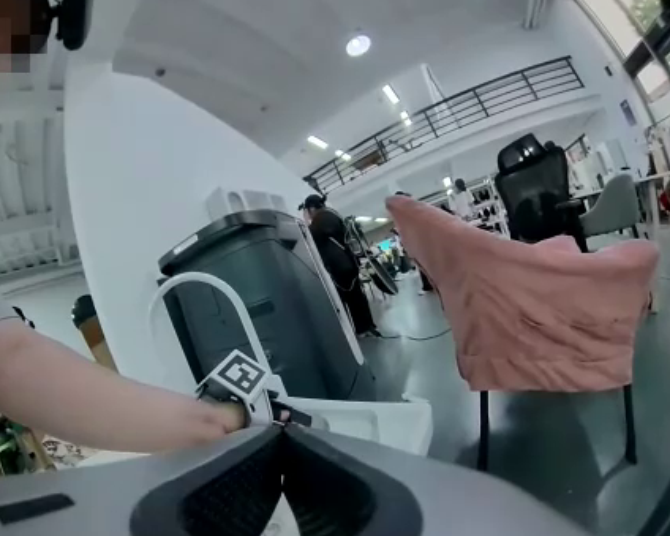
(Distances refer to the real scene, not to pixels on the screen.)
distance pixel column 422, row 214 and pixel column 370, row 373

903 mm

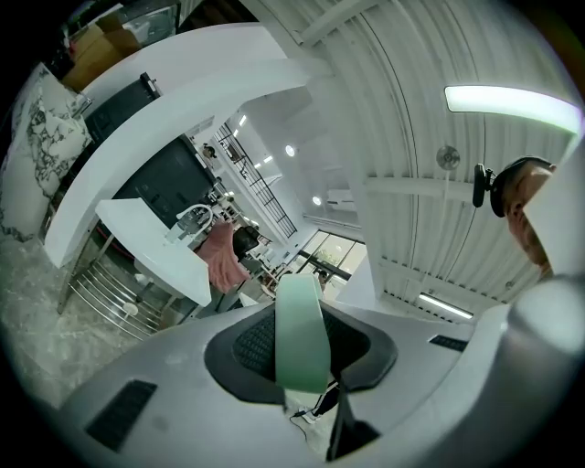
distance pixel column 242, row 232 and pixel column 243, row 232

17 mm

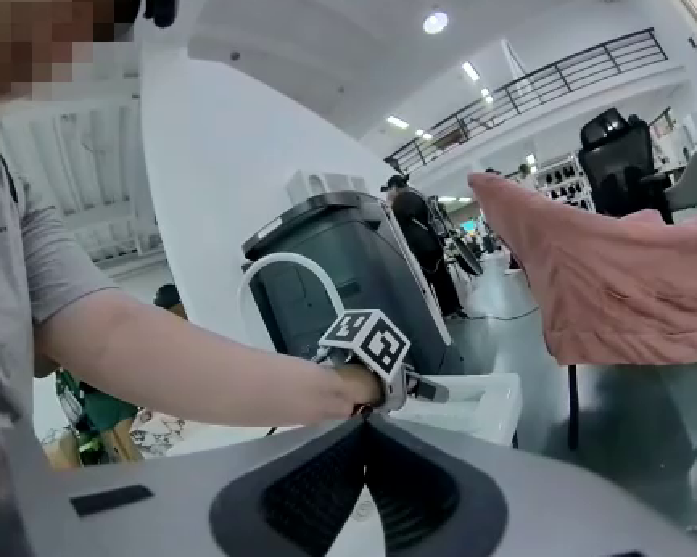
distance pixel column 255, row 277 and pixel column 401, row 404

857 mm

